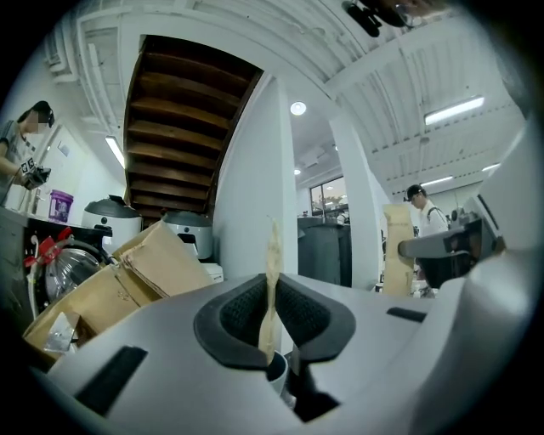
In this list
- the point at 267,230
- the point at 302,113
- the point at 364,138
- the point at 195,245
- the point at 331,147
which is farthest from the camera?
the point at 331,147

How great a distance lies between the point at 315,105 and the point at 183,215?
183.0cm

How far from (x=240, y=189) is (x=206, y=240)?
0.565m

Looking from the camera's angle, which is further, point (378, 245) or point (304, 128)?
point (304, 128)

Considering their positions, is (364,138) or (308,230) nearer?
(308,230)

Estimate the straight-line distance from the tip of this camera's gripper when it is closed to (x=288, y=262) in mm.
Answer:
498

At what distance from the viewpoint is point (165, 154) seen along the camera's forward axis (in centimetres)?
119.5

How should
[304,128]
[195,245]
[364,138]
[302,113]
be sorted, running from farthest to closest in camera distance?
[304,128] > [302,113] > [364,138] > [195,245]

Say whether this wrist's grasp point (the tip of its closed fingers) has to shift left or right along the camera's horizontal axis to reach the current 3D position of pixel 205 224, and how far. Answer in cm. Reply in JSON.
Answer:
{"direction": "left", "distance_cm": 62.1}

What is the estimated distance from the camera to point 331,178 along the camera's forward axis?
575.4cm

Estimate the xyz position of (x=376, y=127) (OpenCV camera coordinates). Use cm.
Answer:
(182.9, -148.5, 157.4)

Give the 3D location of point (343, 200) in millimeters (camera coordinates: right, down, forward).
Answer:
(3273, -581, 5270)

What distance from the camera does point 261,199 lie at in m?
0.801

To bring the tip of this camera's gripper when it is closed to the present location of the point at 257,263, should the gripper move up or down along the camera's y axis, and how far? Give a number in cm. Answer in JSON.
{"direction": "down", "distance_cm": 25.1}

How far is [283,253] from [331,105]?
1.692 metres

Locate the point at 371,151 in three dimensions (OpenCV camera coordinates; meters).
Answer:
(2.131, -1.314, 2.129)

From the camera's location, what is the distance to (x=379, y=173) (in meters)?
2.806

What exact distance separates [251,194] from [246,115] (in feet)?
4.265

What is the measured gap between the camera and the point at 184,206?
5.973ft

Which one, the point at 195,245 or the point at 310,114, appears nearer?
the point at 195,245

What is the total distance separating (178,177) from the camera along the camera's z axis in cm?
146.1

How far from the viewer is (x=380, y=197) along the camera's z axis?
376.2 cm

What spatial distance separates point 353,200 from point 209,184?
5.868ft

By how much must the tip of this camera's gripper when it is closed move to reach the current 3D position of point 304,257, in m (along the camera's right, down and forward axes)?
(0.214, 0.229, 0.688)

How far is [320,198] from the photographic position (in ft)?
20.701

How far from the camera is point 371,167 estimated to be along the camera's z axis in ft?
8.506

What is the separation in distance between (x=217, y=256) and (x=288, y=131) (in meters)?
1.671
